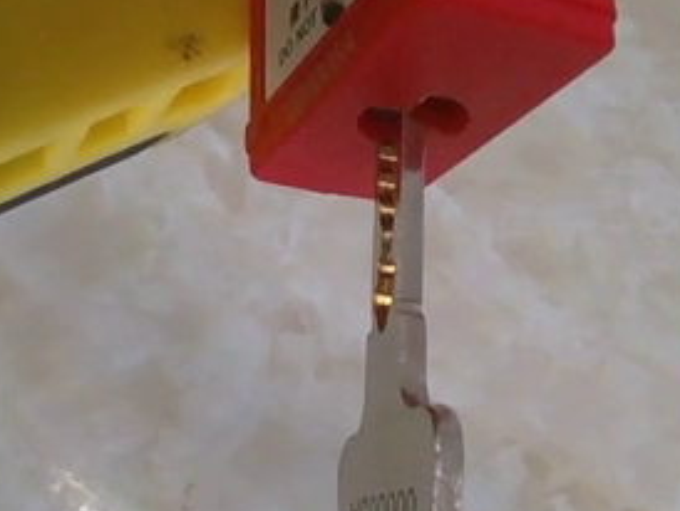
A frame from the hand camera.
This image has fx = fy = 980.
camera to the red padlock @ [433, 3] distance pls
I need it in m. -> 0.08 m or so.
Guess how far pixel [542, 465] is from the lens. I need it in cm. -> 32 cm or so.
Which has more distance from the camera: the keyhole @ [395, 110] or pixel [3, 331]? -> Pixel [3, 331] is the more distant one.
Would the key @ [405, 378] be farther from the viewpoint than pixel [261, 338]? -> no
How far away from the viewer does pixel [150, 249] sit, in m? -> About 0.36 m from the camera.
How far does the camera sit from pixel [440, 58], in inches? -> Approximately 3 in.
